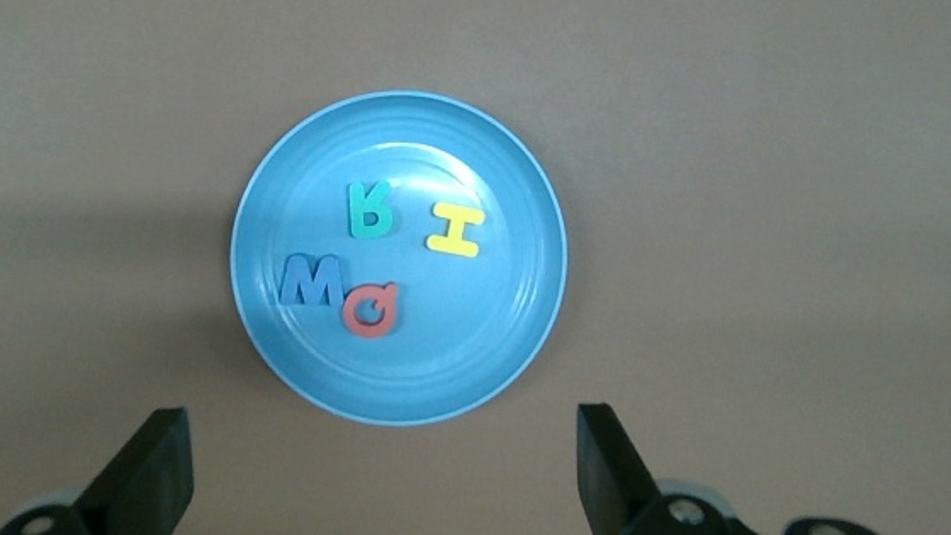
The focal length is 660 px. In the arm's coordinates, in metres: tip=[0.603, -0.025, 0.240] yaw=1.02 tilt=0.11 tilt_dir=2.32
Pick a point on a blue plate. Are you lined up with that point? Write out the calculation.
Blue plate: pixel (399, 260)
Spot straight below the gripper: (395, 268)
Error right in the image ≈ 0.003 m
Error up in the image ≈ 0.004 m
Image right, in the arm's axes = (cos(yaw), sin(yaw)) = (cos(1.02), sin(1.02)) = (0.523, 0.852)
Image up, in the arm's axes = (-sin(yaw), cos(yaw)) = (-0.852, 0.523)
Move = error right · image right + error up · image up = 0.003 · (0.523, 0.852) + 0.004 · (-0.852, 0.523) = (-0.002, 0.005) m
Goal = tip + move = (0.603, -0.025) + (-0.002, 0.005) = (0.601, -0.020) m
Length of the move = √((-0.002)² + 0.005²) = 0.005 m
Lined up (within 0.02 m)? 0.005 < 0.02, so yes
